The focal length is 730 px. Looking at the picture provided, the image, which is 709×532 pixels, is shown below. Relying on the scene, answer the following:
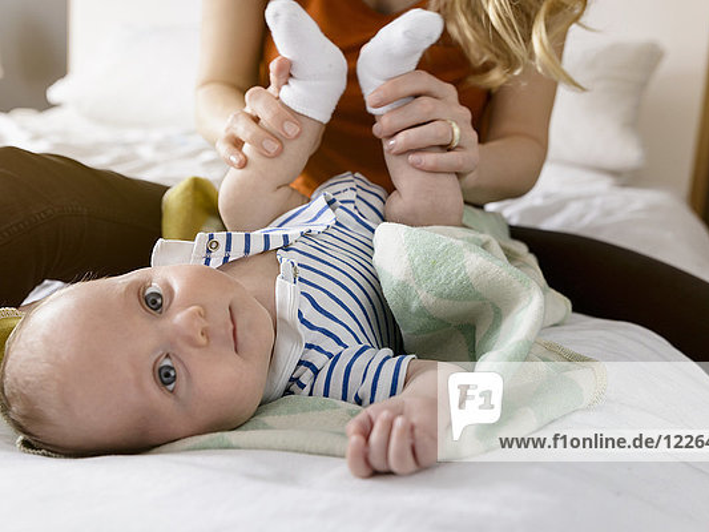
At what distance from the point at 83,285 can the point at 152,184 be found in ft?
1.61

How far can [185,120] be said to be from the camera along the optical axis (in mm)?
2308

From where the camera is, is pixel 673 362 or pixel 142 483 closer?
pixel 142 483

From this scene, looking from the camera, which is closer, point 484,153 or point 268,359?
point 268,359

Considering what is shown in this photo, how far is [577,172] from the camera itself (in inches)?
79.7

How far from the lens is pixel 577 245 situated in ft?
3.60

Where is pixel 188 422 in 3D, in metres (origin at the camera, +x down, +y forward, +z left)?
(0.13, 0.61, 0.14)

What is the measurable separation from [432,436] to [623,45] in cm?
189

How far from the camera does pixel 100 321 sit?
59 cm

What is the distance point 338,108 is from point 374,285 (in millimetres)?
473

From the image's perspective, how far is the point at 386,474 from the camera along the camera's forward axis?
50 centimetres

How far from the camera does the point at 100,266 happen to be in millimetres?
977

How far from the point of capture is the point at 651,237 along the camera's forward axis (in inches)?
55.2

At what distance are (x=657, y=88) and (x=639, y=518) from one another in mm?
2203

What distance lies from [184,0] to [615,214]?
1.99 m

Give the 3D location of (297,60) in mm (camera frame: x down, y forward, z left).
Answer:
(-243, 864, 68)

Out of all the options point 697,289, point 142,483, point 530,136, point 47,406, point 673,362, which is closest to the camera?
point 142,483

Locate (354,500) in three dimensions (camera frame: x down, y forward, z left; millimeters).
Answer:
(142, 443, 0)

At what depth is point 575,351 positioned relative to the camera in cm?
73

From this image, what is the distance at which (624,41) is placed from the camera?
213 cm

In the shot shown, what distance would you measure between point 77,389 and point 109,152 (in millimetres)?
1233

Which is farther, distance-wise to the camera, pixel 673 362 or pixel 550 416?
pixel 673 362

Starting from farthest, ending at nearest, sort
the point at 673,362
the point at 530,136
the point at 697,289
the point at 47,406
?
1. the point at 530,136
2. the point at 697,289
3. the point at 673,362
4. the point at 47,406
